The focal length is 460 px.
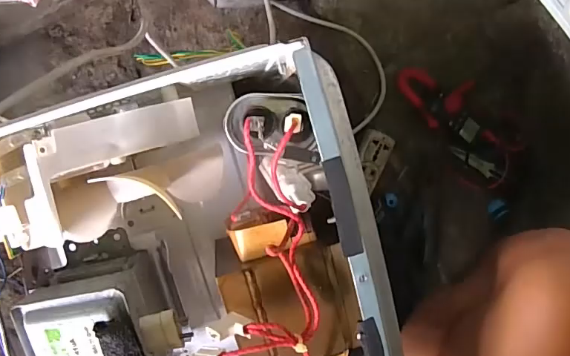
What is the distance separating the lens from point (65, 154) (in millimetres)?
214

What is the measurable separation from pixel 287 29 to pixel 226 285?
51.2 centimetres

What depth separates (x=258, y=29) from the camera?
648 mm

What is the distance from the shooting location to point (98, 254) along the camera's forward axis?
0.990 ft

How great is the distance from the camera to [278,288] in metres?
0.241

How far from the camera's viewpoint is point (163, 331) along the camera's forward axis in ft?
0.764

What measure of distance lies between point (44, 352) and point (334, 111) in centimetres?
20.0

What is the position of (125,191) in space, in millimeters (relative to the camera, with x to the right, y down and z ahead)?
(-92, 9, 252)

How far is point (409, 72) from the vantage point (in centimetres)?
66.8

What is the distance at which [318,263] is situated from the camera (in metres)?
0.243

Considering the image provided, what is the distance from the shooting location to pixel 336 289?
0.246m

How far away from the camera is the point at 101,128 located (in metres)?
0.224

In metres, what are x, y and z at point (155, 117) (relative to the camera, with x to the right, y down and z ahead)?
(-0.070, -0.032, 0.238)

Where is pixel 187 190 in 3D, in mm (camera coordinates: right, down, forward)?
(-62, 8, 288)
